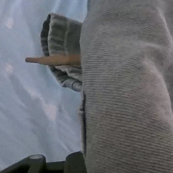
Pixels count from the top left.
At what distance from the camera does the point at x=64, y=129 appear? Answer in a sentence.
From the lens, the point at x=64, y=129 is about 47.9cm away.
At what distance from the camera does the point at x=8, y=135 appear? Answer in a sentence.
From the lens, the point at x=8, y=135 is about 39.5cm away.
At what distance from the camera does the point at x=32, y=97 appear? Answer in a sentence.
From the lens, the point at x=32, y=97 is about 43.6cm away.
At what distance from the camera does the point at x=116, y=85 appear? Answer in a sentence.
From the lens, the point at x=116, y=85 is about 9.0cm away.
